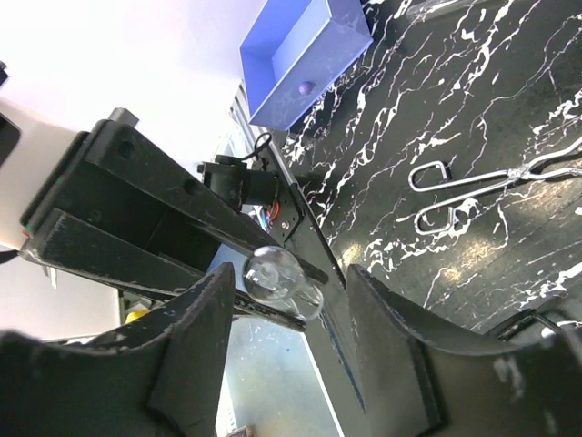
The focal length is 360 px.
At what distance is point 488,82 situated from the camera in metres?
0.34

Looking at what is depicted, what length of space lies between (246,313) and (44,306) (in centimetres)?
212.7

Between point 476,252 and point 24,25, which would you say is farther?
point 24,25

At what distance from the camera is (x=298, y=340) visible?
1.871 feet

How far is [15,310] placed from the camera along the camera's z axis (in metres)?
1.73

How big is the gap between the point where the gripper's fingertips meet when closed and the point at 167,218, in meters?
0.08

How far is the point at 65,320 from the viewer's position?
6.219 ft

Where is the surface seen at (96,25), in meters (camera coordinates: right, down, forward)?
(-0.350, -0.348, 0.624)

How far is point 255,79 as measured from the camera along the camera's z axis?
2.062ft

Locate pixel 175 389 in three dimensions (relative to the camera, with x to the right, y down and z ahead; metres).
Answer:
(-0.023, 0.032, 0.069)

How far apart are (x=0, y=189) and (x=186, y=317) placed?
0.377 feet

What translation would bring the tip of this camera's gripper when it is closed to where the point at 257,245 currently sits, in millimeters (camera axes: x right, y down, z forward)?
(-16, -8, 26)

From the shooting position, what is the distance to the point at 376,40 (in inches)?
18.22

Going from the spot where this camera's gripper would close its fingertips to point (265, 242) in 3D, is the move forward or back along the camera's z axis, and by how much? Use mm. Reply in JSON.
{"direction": "forward", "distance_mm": 29}

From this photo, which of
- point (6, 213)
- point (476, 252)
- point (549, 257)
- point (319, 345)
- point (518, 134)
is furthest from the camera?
point (319, 345)

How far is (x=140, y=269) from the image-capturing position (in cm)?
15.7

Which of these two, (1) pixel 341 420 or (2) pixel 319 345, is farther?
(2) pixel 319 345

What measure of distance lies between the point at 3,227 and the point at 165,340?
0.398 feet

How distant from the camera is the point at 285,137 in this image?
2.096 ft

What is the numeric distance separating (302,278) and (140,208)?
0.284 ft

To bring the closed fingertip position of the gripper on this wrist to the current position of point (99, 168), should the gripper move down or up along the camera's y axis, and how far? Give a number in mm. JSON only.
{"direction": "up", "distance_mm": 43}

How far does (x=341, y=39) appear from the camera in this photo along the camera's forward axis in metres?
0.46

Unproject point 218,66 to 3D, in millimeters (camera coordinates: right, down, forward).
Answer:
(-162, -332, 757)

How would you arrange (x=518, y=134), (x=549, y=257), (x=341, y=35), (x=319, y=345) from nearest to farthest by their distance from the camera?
1. (x=549, y=257)
2. (x=518, y=134)
3. (x=341, y=35)
4. (x=319, y=345)

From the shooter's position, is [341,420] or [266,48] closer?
[341,420]

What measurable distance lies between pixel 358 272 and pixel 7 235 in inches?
5.61

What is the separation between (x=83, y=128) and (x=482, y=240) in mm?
796
